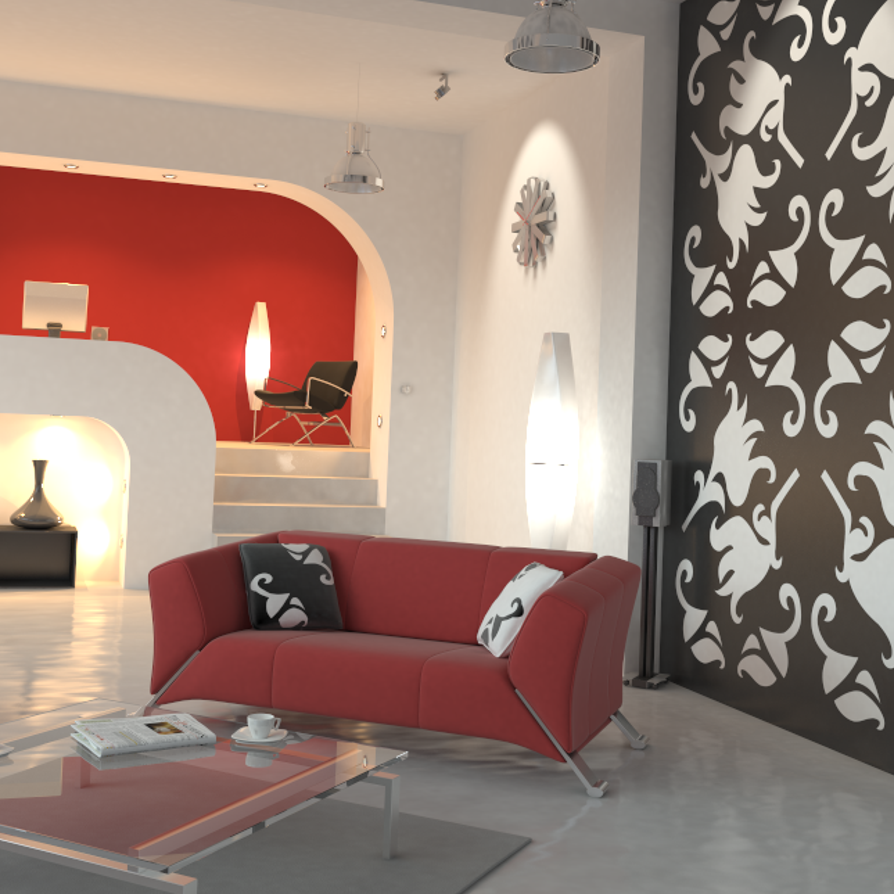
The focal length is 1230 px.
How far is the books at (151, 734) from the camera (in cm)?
358.6
